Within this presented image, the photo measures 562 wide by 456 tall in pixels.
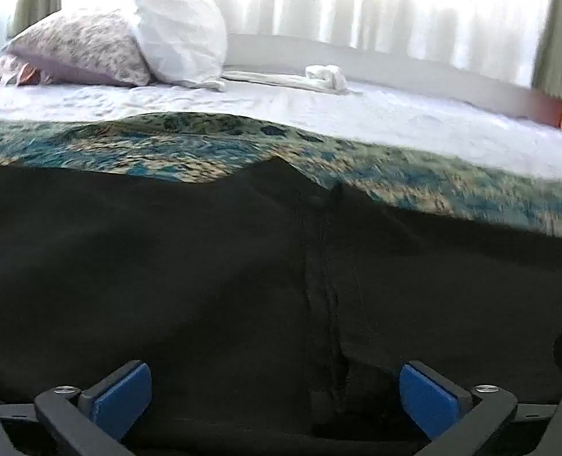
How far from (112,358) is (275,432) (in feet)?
0.23

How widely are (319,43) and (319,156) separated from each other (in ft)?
3.96

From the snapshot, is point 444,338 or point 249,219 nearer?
point 444,338

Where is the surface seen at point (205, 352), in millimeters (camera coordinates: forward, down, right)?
(168, 50, -31)

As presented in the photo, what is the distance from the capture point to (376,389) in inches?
5.35

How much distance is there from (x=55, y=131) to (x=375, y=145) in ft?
1.44

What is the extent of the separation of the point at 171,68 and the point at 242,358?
36.36 inches

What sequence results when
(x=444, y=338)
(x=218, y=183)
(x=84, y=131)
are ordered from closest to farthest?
(x=444, y=338) → (x=218, y=183) → (x=84, y=131)

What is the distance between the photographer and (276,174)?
0.32 meters

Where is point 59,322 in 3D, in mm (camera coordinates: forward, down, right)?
(164, 39, -95)

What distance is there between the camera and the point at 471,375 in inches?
6.39

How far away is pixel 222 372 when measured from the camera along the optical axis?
0.16 meters

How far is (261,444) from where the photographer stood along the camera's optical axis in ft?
0.38

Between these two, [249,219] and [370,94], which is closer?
[249,219]

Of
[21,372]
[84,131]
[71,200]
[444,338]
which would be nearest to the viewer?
[21,372]

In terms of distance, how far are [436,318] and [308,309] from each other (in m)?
0.06

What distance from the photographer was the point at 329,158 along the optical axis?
48.6cm

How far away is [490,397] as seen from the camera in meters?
0.09

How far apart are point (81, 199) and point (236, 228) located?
4.12 inches

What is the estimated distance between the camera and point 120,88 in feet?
3.00

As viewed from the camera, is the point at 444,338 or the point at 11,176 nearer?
the point at 444,338

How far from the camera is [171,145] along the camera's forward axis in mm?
466

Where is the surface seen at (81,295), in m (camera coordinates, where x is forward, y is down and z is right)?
(0.181, 0.030, -0.092)
